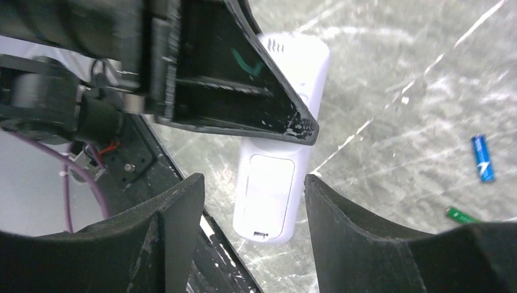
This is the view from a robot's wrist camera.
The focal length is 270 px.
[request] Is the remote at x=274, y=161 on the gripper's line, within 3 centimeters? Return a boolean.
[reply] true
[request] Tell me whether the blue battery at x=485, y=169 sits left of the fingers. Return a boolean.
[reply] false
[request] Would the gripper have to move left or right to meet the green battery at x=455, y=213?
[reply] right
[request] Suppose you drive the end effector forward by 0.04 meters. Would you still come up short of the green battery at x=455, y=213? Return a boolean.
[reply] false
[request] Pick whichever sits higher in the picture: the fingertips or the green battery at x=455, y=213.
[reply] the fingertips
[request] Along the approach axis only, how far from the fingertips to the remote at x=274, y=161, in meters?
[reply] 0.014 meters
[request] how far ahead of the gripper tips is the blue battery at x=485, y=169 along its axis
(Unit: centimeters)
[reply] 5.7 centimeters
